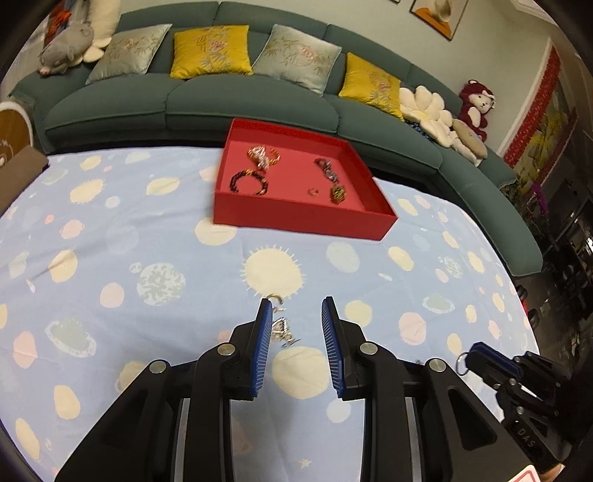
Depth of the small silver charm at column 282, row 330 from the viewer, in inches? 8.0 in
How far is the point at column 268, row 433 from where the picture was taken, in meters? 0.138 m
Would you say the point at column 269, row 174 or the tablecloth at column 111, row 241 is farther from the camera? the point at column 269, row 174
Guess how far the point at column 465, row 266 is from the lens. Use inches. 14.7 in
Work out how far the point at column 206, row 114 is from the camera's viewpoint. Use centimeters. 69.0 cm
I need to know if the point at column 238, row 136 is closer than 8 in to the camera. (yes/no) no
